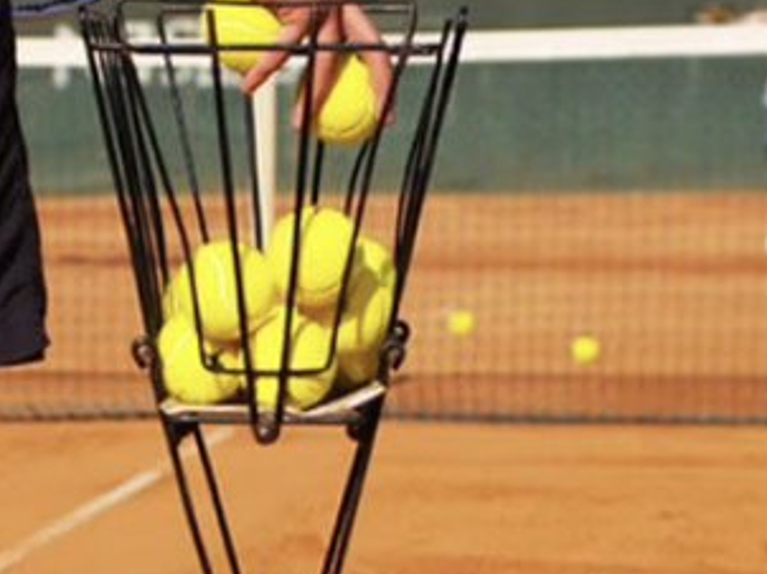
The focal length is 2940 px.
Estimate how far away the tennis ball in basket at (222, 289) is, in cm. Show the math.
Edges: (263, 255), (203, 338)
Actual size ≈ 10.4 cm
Size in the image = √((263 - 203)² + (338 - 255)²) = 102 px
Distance = focal length · actual size / size in the image = 2940 · 10.4 / 102 = 299.8 cm
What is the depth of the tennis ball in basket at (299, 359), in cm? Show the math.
Edges: (288, 309), (288, 410)
Actual size ≈ 10.2 cm
Size in the image = 410 - 309 = 101 px
Distance = focal length · actual size / size in the image = 2940 · 10.2 / 101 = 296.9 cm
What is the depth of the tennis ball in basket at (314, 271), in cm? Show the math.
Edges: (323, 206), (322, 322)
Actual size ≈ 11.8 cm
Size in the image = √((323 - 322)² + (322 - 206)²) = 116 px
Distance = focal length · actual size / size in the image = 2940 · 11.8 / 116 = 299.1 cm
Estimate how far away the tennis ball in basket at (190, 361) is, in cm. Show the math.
Edges: (188, 313), (188, 405)
Actual size ≈ 9.3 cm
Size in the image = 405 - 313 = 92 px
Distance = focal length · actual size / size in the image = 2940 · 9.3 / 92 = 297.2 cm
